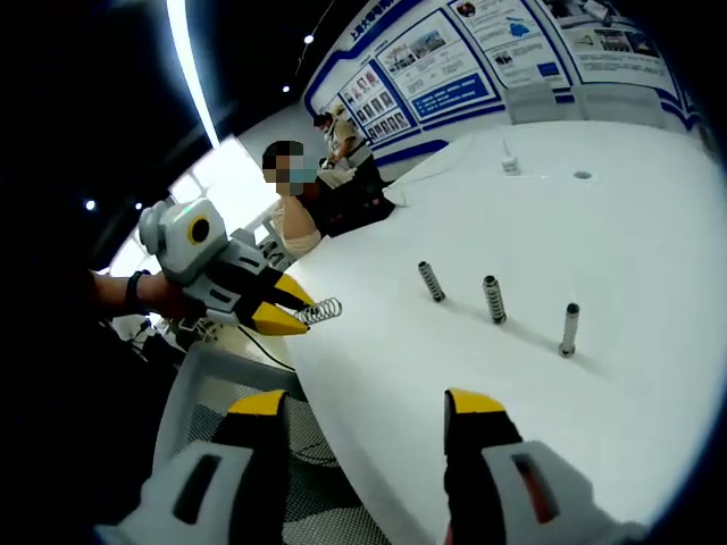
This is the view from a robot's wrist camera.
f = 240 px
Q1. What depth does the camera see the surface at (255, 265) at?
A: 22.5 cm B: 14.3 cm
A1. A

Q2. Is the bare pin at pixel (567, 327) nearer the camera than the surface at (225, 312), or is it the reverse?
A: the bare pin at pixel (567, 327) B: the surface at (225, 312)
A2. A

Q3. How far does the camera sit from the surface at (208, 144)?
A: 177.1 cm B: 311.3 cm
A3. B

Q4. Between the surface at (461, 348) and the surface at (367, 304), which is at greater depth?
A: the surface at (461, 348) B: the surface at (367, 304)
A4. B

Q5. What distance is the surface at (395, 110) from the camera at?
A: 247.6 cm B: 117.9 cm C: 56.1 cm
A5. A

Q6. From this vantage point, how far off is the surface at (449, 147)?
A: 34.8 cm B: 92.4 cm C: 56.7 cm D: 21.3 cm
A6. B

